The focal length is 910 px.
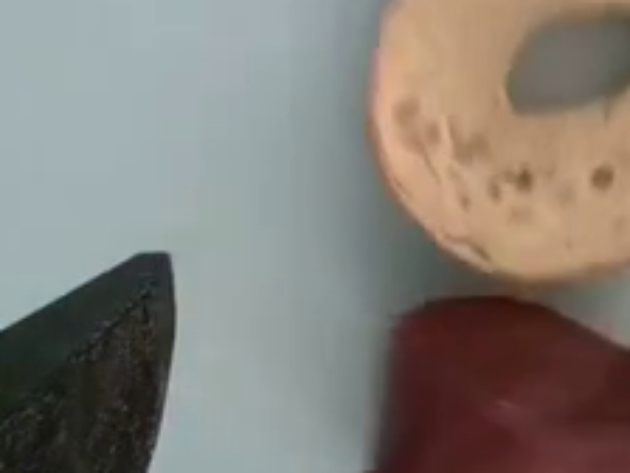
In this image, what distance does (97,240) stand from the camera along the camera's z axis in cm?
25.4

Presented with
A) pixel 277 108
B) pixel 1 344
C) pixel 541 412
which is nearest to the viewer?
pixel 1 344

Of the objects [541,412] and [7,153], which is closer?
[541,412]

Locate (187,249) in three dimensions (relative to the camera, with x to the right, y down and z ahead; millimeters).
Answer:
(-34, 3, 251)

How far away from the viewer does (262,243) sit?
247mm

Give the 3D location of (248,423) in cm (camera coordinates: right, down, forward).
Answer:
(-1.7, 5.0, 25.5)

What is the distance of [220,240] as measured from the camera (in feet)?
0.82

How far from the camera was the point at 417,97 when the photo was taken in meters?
0.21

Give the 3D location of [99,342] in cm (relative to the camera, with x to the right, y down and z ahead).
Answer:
(-1.9, 0.9, 8.5)

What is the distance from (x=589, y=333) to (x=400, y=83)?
73mm

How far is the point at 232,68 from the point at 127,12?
1.24 inches

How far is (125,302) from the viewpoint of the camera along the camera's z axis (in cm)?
9.4

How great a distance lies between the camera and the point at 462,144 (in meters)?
0.21

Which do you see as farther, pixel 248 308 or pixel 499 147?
pixel 248 308

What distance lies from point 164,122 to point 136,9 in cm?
3.1

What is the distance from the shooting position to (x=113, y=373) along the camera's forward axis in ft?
0.29

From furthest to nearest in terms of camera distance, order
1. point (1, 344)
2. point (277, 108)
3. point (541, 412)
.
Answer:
point (277, 108)
point (541, 412)
point (1, 344)

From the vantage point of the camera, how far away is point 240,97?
24.2 centimetres

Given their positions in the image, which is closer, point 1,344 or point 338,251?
point 1,344

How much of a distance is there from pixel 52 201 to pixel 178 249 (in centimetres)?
3.7

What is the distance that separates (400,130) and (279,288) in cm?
6.1

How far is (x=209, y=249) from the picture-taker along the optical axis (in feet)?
0.82

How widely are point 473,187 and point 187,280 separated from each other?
86 millimetres
